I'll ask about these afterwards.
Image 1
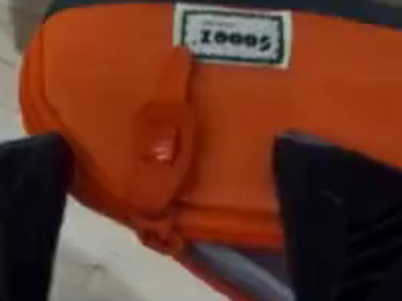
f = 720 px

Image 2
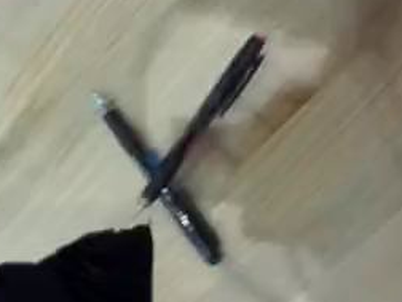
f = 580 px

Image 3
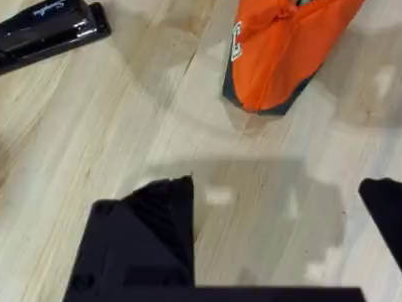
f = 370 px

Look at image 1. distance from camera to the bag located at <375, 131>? 22.4 centimetres
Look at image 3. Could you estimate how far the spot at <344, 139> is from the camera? 41.0 centimetres
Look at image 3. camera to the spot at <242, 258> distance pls 39.9 centimetres
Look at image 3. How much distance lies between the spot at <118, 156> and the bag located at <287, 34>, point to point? 22.4 centimetres
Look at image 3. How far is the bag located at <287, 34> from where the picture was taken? 33.8 centimetres
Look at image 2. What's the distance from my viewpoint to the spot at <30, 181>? 42.1 centimetres
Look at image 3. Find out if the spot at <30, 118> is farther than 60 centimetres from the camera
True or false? false
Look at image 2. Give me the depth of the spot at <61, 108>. 40.9 centimetres
